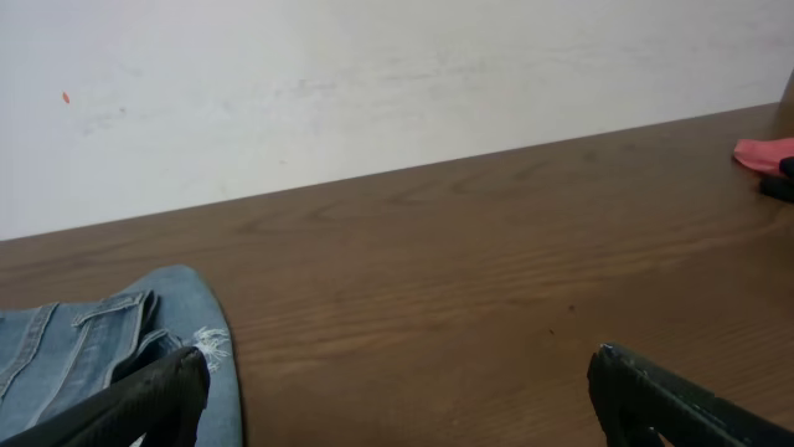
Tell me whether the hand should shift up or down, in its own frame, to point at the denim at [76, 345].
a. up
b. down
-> b.
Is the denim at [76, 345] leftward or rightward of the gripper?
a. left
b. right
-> a.
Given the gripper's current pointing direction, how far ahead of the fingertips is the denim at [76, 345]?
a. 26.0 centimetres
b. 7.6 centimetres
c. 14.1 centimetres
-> c.
